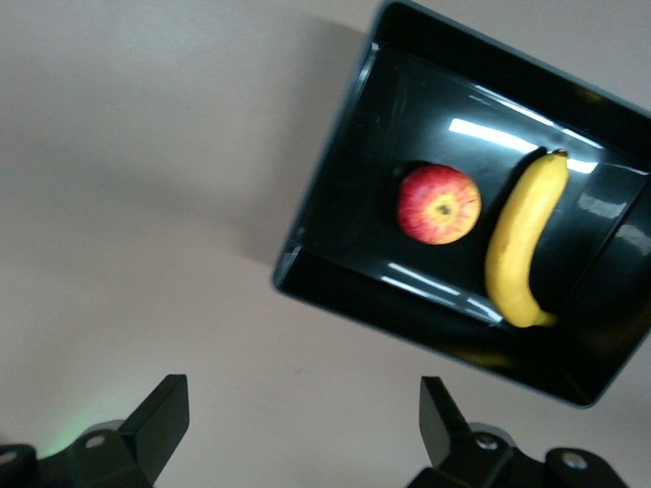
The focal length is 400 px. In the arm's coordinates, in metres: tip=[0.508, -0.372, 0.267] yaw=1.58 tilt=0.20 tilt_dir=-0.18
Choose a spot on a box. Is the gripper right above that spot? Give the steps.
Box: at (407, 113)
Spot straight below the gripper: (328, 235)
Gap right in the picture ≈ 0.079 m
Gap up in the picture ≈ 0.123 m
Picture right, in the arm's axes = (cos(yaw), sin(yaw)) = (cos(1.58), sin(1.58)) = (-0.009, 1.000)
Picture up, in the arm's axes = (-sin(yaw), cos(yaw)) = (-1.000, -0.009)
Move = gap right × picture right + gap up × picture up = 0.079 × (-0.009, 1.000) + 0.123 × (-1.000, -0.009) = (-0.124, 0.078) m
Goal = tip + move = (0.508, -0.372) + (-0.124, 0.078) = (0.384, -0.294) m
Length of the move = √((-0.124)² + 0.078²) = 0.146 m
Lined up (within 0.02 m)? 0.146 ≥ 0.02, so no
